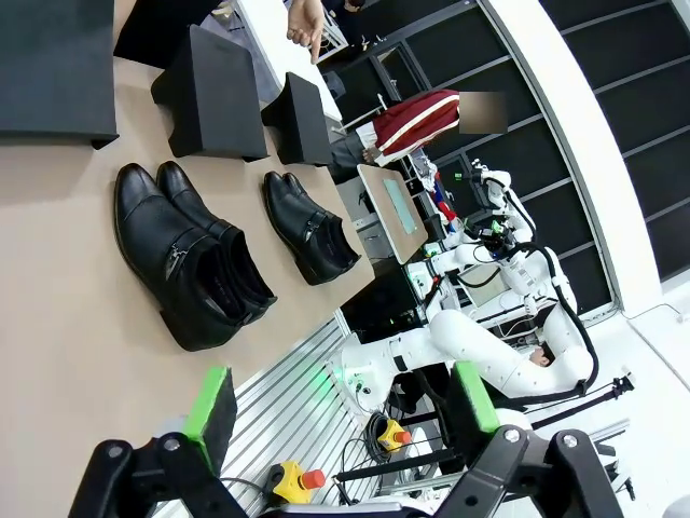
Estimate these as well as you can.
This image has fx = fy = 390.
### how far away is point 490,151 from the camera in this shot
A: 234.5 inches
B: 166.0 inches
C: 331.3 inches
D: 117.5 inches
B

### How far is point 581,139 from me, looking through this camera?
A: 309.4 inches
B: 65.5 inches
C: 142.4 inches
C

### Point 615,382 is how far from point 463,379?
A: 26.6 inches
B: 50.8 inches
A

### the depth at point 615,382?
A: 14.0 inches
B: 23.1 inches
B

### Camera distance of point 463,379?
A: 2.8 inches
B: 5.1 inches
B

### What distance separates point 123,232 from the camera?
A: 17.2 inches
B: 8.5 inches
C: 70.4 inches
D: 34.8 inches
A

### In terms of distance from the camera, does point 196,442 exceed point 537,200?
A: Yes
B: No
B

### Please give distance of point 537,200 from point 490,151.
A: 31.5 inches
B: 6.5 inches
C: 18.6 inches
D: 11.0 inches
A

